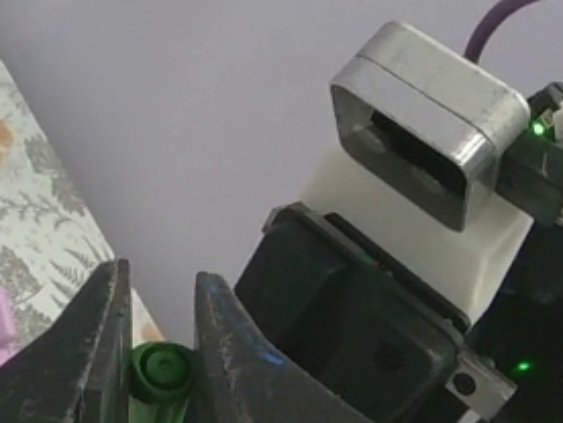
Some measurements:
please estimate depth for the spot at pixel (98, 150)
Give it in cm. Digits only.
79.7

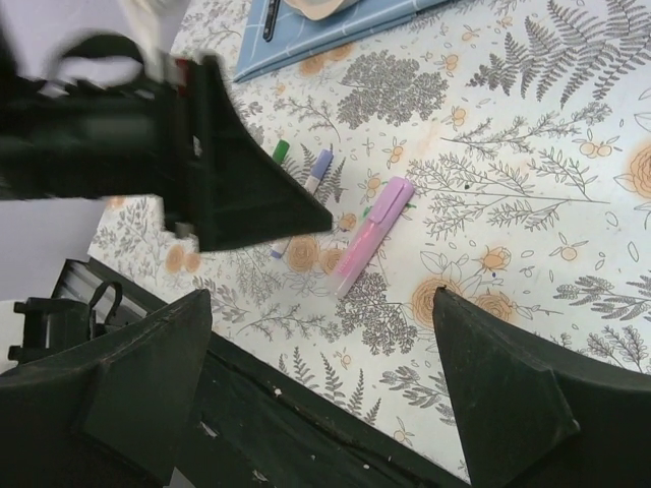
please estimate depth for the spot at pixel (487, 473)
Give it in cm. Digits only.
9.9

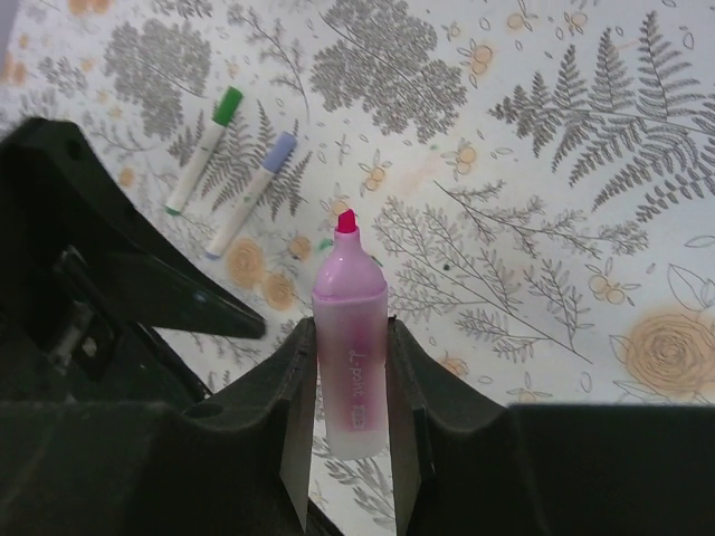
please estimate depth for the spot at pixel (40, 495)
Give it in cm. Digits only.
3.0

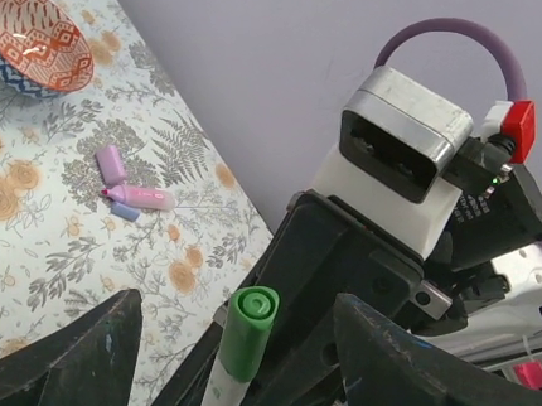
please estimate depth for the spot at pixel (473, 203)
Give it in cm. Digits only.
25.2

